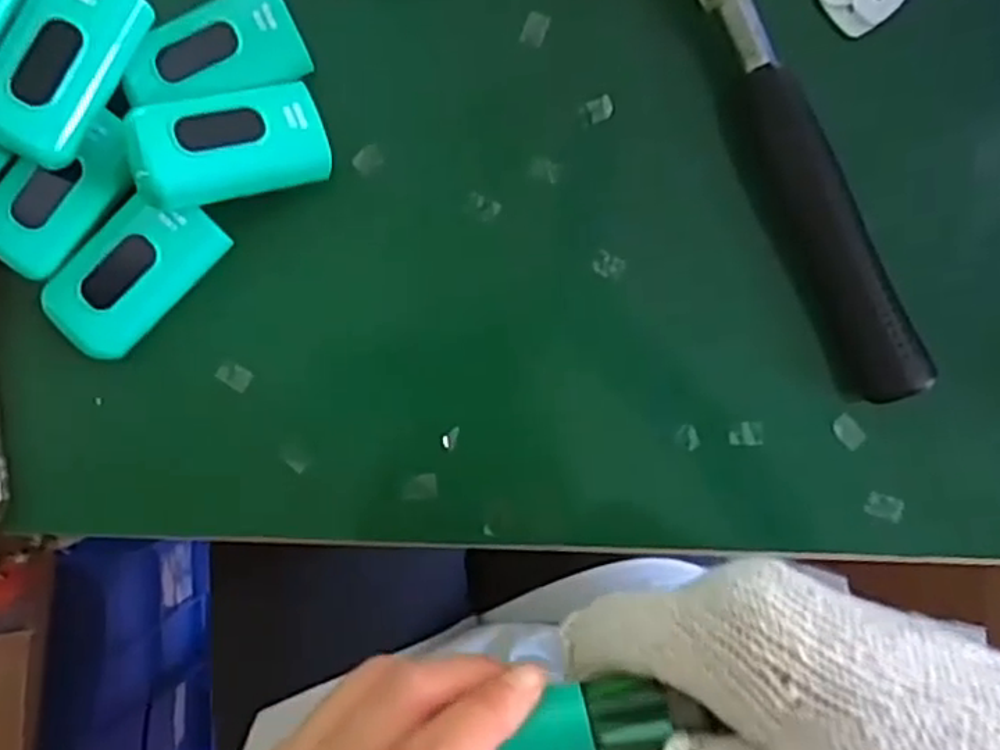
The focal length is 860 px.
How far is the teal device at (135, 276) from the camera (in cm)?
31.1
